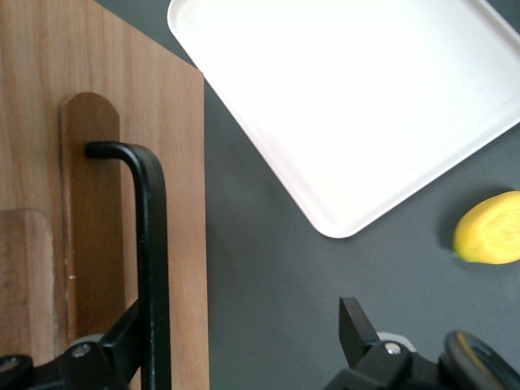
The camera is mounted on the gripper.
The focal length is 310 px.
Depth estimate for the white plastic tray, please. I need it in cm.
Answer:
Roughly 35.0 centimetres
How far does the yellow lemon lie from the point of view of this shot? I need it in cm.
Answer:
Roughly 28.4 centimetres
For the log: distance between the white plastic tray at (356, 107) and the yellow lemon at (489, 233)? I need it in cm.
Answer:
Roughly 18.1 centimetres
